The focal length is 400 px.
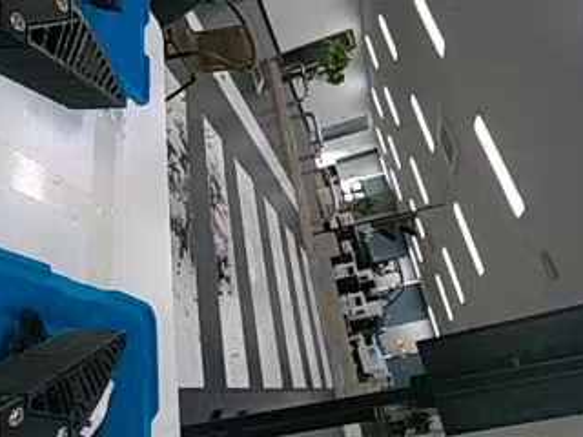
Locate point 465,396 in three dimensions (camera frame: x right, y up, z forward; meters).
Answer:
(0.625, -0.641, 1.455)

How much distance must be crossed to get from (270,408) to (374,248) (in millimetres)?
7082

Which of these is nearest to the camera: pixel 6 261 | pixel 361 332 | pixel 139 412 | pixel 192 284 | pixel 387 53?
pixel 6 261

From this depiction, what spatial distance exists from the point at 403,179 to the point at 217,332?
652.4cm

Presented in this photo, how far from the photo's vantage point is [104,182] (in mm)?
556

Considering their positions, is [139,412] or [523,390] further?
[523,390]

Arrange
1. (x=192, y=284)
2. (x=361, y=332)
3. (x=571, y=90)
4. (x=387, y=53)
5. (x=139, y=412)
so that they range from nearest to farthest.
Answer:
(x=139, y=412)
(x=192, y=284)
(x=571, y=90)
(x=387, y=53)
(x=361, y=332)

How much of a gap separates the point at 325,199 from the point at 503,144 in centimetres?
460.0

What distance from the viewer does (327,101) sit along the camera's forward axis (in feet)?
28.062

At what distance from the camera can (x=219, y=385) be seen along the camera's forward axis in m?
2.434

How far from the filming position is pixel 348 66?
8318 millimetres

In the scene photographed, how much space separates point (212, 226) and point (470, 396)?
6.806 feet

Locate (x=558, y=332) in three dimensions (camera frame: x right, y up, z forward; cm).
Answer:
(96.5, -41.3, 147.8)

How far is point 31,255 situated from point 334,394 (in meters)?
6.500

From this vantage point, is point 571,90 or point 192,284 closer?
point 192,284

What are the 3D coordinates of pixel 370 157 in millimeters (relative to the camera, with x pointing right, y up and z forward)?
(1647, 1283, 8392)

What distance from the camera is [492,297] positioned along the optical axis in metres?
6.340

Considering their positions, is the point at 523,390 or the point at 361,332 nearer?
the point at 523,390

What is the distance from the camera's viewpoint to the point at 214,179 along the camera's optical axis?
3354 millimetres

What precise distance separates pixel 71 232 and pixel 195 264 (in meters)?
2.146

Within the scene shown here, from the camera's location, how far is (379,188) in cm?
847.5

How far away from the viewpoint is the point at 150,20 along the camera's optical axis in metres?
0.888

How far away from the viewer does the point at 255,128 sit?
18.556ft
